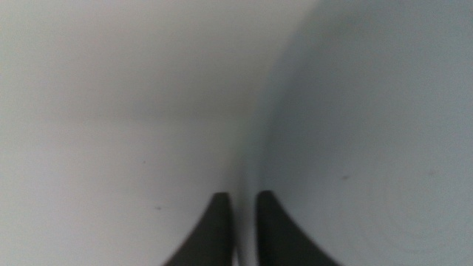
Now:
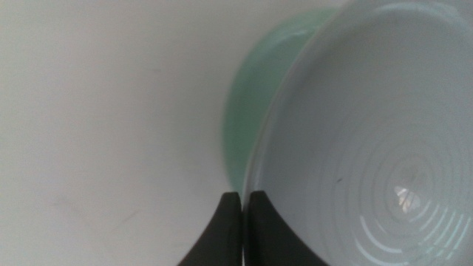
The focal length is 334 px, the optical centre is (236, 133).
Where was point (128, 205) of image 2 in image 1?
out of view
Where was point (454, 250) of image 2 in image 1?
out of view
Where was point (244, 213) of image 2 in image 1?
on the gripper
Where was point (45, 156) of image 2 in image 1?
out of view
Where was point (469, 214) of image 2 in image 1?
out of view
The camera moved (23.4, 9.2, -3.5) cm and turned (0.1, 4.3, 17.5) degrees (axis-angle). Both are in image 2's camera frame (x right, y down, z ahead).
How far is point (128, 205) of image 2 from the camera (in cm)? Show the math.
In image 1: out of view, so can't triangulate
Estimated depth ≈ 23.0 cm
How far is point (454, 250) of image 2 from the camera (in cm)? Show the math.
In image 1: out of view, so can't triangulate
Estimated depth ≈ 15.6 cm
